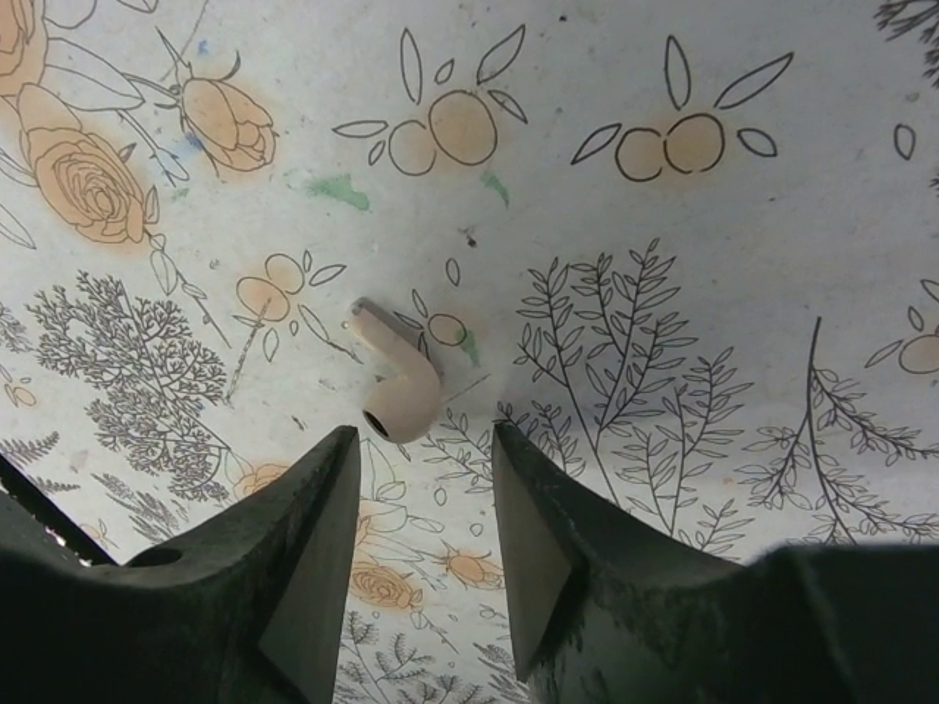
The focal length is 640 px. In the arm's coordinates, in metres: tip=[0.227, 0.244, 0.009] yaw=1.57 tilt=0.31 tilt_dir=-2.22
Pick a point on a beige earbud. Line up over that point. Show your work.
Beige earbud: pixel (402, 402)
Going straight down, the gripper lands at: (431, 420)
Error right in the picture ≈ -0.004 m
Error up in the picture ≈ 0.014 m
Picture right, in the arm's axes = (cos(yaw), sin(yaw)) = (cos(1.57), sin(1.57)) = (0.001, 1.000)
Picture up, in the arm's axes = (-sin(yaw), cos(yaw)) = (-1.000, 0.001)
Move = error right × picture right + error up × picture up = -0.004 × (0.001, 1.000) + 0.014 × (-1.000, 0.001) = (-0.014, -0.004) m
Goal = tip + move = (0.227, 0.244) + (-0.014, -0.004) = (0.213, 0.240) m
Distance to move = √((-0.014)² + (-0.004)²) = 0.015 m
Lined up to begin with (within 0.02 m)? 0.015 < 0.02, so yes
